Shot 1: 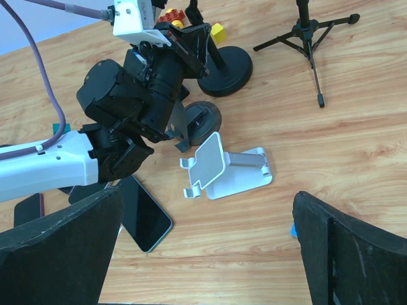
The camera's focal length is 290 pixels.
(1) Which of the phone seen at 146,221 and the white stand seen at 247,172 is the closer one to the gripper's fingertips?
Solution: The white stand.
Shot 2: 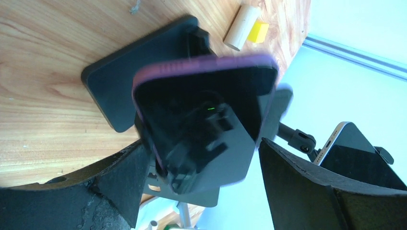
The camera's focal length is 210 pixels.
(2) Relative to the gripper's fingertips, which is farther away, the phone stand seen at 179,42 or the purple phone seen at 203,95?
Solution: The phone stand.
